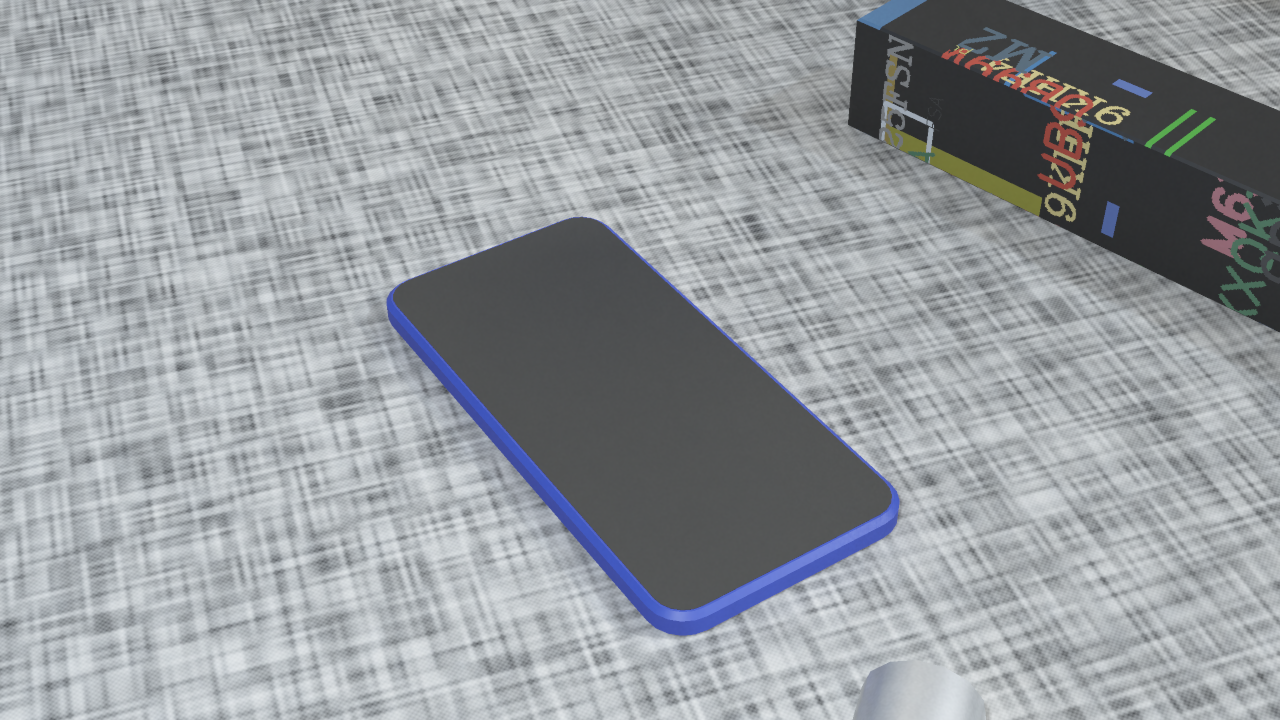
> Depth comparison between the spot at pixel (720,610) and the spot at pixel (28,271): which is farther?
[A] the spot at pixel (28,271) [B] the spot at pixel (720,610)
A
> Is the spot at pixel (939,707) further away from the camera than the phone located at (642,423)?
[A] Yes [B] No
B
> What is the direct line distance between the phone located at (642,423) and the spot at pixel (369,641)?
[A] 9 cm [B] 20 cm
A
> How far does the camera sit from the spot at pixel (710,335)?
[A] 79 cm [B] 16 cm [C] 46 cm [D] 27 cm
C
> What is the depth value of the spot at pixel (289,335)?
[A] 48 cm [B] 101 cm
A
